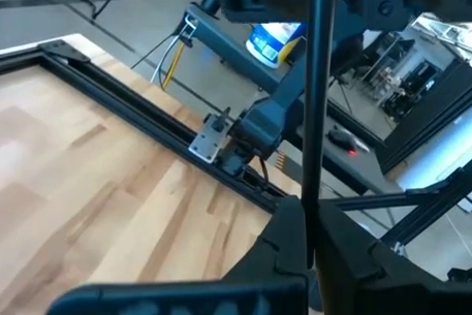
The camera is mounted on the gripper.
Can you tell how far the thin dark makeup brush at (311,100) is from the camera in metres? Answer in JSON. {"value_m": 0.089}
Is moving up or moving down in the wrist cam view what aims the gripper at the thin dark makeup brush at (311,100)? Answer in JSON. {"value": "up"}
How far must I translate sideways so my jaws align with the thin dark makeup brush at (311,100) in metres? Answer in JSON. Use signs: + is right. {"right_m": -0.002}
